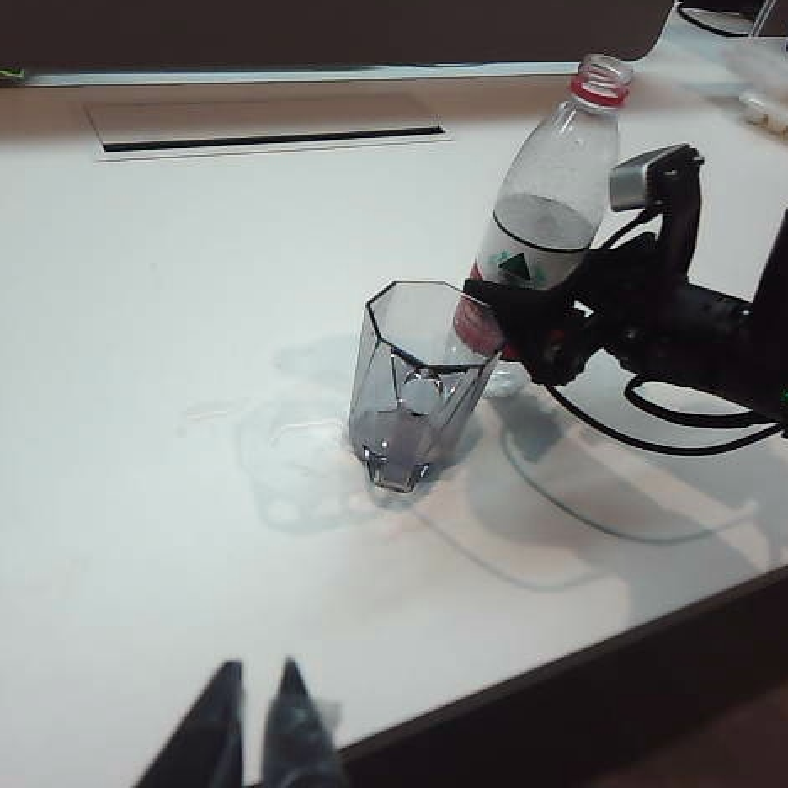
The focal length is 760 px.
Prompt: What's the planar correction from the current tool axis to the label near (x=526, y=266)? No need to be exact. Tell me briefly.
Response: It's 0.12 meters right and 0.08 meters down.

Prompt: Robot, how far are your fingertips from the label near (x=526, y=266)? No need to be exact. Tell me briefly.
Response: Close to 0.41 meters.

